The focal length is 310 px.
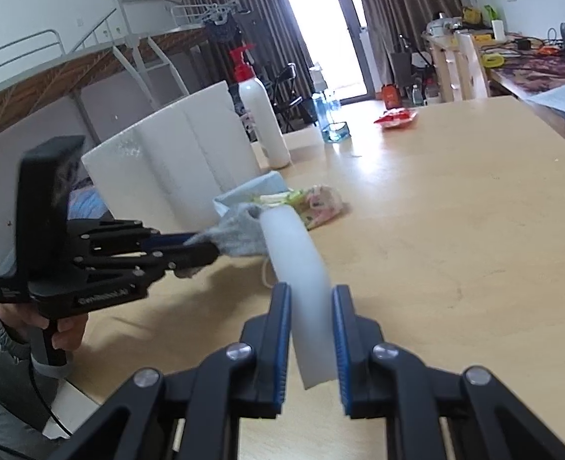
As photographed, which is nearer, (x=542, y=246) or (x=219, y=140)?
(x=542, y=246)

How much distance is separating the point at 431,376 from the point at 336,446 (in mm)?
100

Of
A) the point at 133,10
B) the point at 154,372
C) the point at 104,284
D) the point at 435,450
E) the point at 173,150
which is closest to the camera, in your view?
the point at 435,450

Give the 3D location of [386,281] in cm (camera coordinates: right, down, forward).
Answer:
(7.6, 3.9, 21.6)

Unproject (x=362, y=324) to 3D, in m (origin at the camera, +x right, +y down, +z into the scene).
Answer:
(0.025, 0.031, 0.093)

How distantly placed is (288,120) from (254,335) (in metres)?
3.416

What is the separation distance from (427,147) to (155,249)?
346 millimetres

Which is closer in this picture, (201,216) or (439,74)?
(201,216)

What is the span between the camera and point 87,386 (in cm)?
22.7

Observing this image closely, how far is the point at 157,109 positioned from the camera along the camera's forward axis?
1.842 metres

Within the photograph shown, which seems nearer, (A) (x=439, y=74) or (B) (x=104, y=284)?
(B) (x=104, y=284)

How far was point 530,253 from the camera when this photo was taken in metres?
0.172

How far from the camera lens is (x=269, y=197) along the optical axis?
12.25 inches

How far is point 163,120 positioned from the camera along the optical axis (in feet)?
1.020

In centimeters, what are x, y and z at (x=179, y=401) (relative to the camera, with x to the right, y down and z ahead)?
(-2.8, 4.4, 6.8)

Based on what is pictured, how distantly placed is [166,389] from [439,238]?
226 mm

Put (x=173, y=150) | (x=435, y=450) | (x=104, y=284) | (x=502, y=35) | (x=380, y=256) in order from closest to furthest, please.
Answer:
1. (x=435, y=450)
2. (x=104, y=284)
3. (x=380, y=256)
4. (x=173, y=150)
5. (x=502, y=35)

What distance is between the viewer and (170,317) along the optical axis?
0.903ft

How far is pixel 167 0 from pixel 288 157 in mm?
4277

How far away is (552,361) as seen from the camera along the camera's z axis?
0.109 meters

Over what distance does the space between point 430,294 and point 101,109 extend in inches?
128.52

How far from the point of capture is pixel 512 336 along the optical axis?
0.136 m

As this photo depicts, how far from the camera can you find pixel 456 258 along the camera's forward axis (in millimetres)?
203
